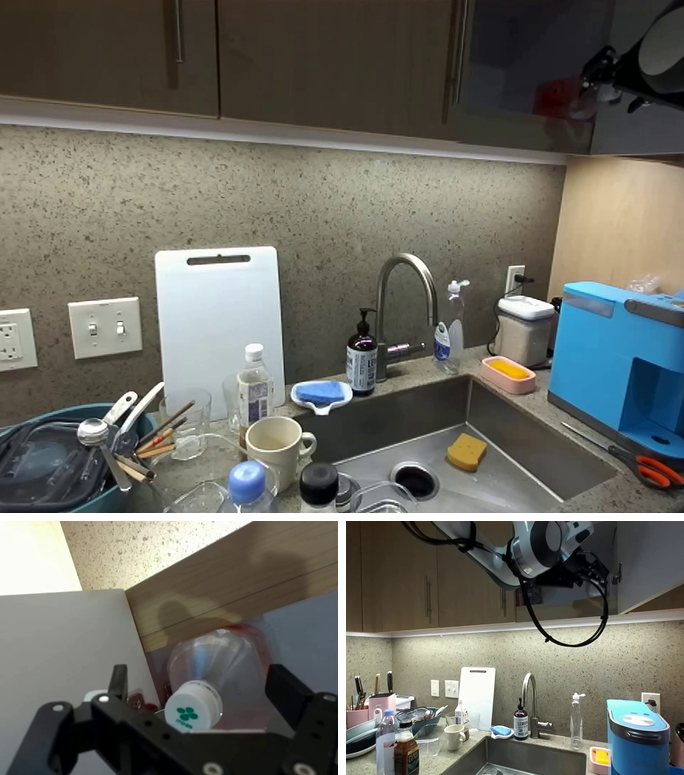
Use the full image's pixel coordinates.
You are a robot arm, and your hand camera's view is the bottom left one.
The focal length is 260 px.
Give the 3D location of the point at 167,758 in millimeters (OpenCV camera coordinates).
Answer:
(-1, 32, 75)

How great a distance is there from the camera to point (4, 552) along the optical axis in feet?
1.713

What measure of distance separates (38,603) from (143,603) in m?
0.096

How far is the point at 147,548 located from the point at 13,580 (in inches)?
11.47

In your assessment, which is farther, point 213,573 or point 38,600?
point 213,573

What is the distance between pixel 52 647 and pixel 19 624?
2.6cm

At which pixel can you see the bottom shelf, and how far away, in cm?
(317, 637), 42.5 cm

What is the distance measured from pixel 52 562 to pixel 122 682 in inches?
22.96

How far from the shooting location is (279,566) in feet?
0.609

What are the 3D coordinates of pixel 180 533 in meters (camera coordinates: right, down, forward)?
(0.022, -0.218, 0.496)

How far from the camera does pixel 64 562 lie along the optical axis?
2.060ft

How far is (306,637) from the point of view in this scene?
16.95 inches

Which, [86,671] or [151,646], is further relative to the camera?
[151,646]

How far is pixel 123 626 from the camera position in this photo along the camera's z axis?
0.771ft

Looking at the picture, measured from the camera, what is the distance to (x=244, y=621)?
208 millimetres

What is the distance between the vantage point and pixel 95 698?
0.112m

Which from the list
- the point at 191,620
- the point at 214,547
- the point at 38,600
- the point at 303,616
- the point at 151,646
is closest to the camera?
the point at 38,600

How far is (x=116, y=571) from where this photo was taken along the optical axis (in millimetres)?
577
